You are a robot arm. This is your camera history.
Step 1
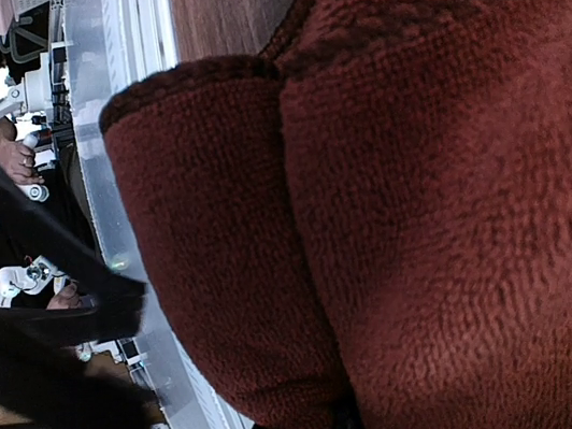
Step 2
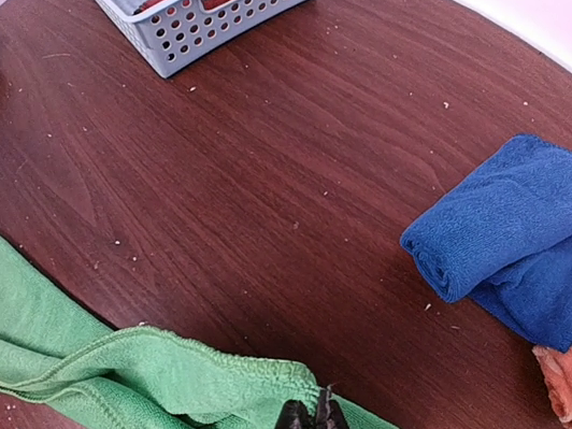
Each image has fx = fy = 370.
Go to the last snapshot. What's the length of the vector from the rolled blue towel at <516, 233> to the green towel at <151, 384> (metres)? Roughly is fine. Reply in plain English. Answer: Close to 0.24 meters.
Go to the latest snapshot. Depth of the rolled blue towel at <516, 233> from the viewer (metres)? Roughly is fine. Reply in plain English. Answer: Roughly 0.18 meters from the viewpoint.
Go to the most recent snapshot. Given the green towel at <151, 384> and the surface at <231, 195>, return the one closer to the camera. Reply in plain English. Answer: Looks like the green towel at <151, 384>.
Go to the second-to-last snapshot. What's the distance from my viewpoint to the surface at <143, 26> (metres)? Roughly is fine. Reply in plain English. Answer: The camera is 0.17 meters from the surface at <143, 26>.
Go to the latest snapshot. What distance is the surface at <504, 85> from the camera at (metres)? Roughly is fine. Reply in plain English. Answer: About 0.29 meters from the camera.
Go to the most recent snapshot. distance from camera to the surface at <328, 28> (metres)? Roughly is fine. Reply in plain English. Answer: Somewhere near 0.33 meters.
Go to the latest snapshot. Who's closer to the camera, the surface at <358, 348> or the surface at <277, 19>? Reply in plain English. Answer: The surface at <358, 348> is closer.
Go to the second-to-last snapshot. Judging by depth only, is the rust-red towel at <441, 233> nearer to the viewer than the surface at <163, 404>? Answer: yes
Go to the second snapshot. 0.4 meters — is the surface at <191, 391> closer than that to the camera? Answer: yes
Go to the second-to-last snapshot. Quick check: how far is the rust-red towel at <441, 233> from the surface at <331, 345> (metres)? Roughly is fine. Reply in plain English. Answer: Roughly 0.03 meters in a straight line.
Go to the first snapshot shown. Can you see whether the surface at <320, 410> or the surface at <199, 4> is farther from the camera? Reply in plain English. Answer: The more distant is the surface at <199, 4>.
